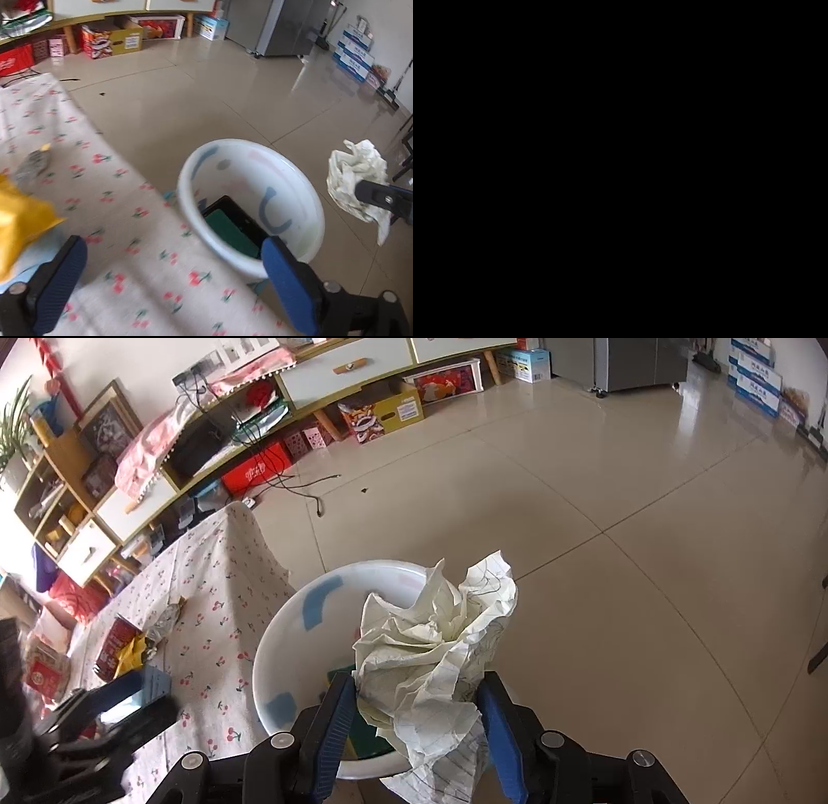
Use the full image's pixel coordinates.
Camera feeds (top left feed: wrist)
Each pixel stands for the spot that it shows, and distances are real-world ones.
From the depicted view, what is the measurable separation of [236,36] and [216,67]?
503 millimetres

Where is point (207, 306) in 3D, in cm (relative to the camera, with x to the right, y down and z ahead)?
(0.3, 10.9, 16.4)

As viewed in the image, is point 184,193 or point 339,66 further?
point 339,66

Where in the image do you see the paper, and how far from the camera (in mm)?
(357, 180), 190 mm

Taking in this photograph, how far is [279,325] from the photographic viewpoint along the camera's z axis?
165 mm

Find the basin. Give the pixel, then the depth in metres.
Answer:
(306, 203), 0.304 metres

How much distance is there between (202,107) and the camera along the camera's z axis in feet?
2.897

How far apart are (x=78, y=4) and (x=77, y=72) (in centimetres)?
33.3

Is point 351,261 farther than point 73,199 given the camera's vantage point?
Yes

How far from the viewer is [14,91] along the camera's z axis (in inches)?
9.60

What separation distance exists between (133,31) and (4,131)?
3.303 feet

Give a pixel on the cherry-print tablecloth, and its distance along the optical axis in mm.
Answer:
[145,326], 138 mm

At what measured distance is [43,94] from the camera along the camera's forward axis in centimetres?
26.1

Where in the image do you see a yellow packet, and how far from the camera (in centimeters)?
(4, 226), 10.1 centimeters

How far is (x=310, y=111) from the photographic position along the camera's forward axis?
115.8 centimetres

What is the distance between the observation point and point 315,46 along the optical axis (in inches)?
100.64

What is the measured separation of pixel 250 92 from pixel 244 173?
81.3 centimetres

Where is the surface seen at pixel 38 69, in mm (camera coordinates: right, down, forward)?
(-752, -471, 805)

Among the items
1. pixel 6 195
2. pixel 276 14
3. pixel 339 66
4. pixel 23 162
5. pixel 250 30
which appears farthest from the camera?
pixel 339 66

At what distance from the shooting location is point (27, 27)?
61.2 centimetres

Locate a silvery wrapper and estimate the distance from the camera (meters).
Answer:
[32, 165], 0.187 meters

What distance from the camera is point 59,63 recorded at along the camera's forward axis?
86.5 cm
